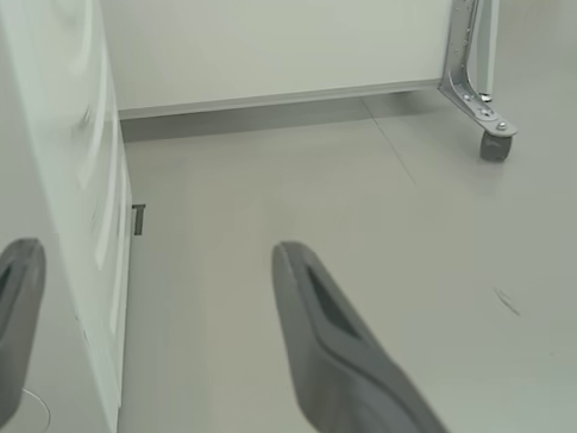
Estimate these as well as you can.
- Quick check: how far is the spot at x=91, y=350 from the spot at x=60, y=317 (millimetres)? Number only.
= 50
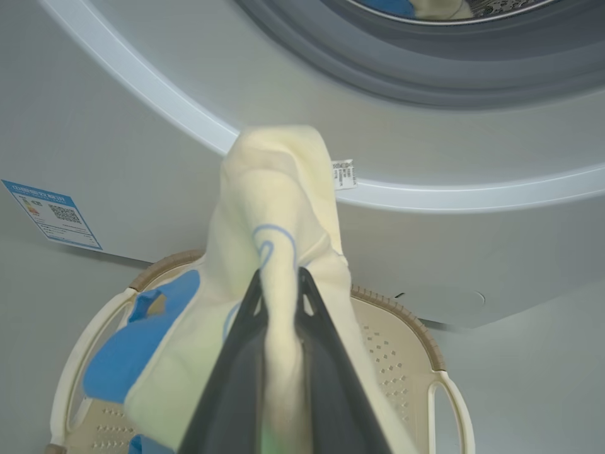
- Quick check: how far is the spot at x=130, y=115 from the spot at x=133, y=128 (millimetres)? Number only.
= 11
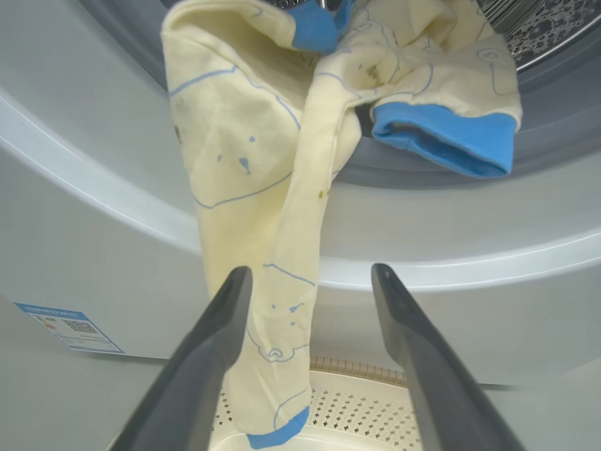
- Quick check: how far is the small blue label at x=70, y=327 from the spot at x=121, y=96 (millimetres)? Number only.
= 270
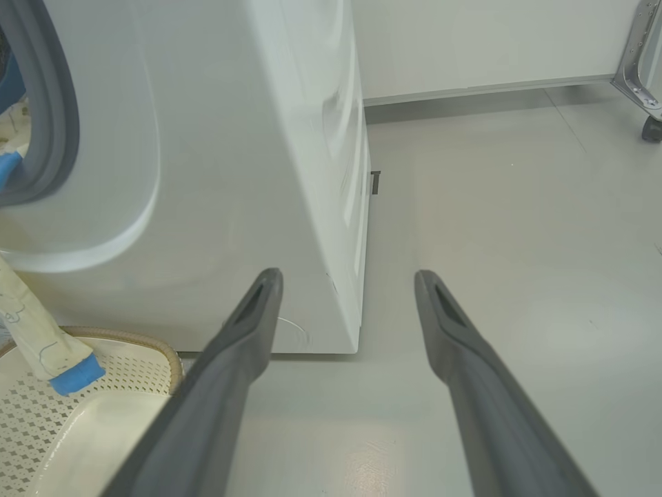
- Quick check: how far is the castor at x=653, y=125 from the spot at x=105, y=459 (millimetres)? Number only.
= 1128
